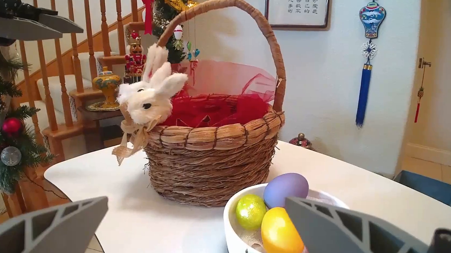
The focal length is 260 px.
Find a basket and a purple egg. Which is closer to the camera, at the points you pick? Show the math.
Basket: at (200, 166), depth ≈ 34.2 cm
Purple egg: at (291, 185), depth ≈ 28.0 cm
Comparison: 28.0 < 34.2
Closer: purple egg
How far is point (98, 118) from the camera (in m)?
1.354
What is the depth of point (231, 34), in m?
1.602
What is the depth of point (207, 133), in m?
0.321
